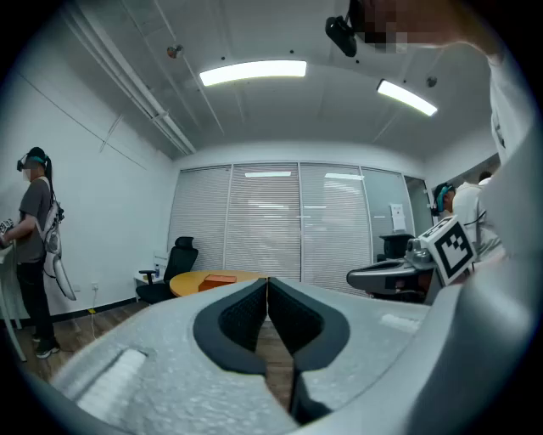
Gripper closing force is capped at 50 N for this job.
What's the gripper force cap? 50 N
I need to know which of point x=193, y=242 and the box @ x=218, y=279 is farther from the camera. point x=193, y=242
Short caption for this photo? Gripper's view of a room with people in headgear
Point x=333, y=116 — depth? [meters] Number only. 2.1
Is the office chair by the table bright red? No, it's black.
Tell me how far into the scene point x=192, y=206 sits, measured from the camera. [meters] Number only. 2.0
how much farther is point x=176, y=195 compared to point x=215, y=273
[meters] Number only. 0.7
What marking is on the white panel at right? A black-and-white square fiducial-style pattern.
